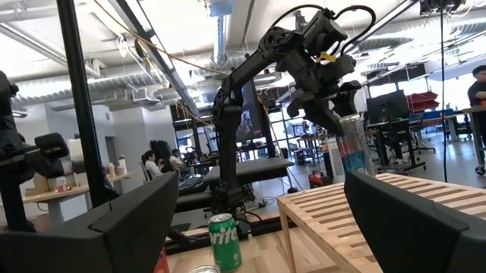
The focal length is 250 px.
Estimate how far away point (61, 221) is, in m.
2.19
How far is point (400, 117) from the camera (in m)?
4.10
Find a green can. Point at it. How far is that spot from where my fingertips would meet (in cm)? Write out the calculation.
Where the fingertips would meet: at (265, 181), depth ≈ 10.9 cm
Green can: at (225, 243), depth ≈ 56.0 cm
Ahead = object depth − fingertip depth = 56.0 − 10.9 = 45.1 cm
Right of the fingertips ≈ -4.7 cm
Down from the fingertips ≈ 21.8 cm
Total distance = √(ahead² + right² + down²) = √(45.1² + (-4.7)² + 21.8²) = 50.3 cm
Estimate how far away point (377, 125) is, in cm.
431.7
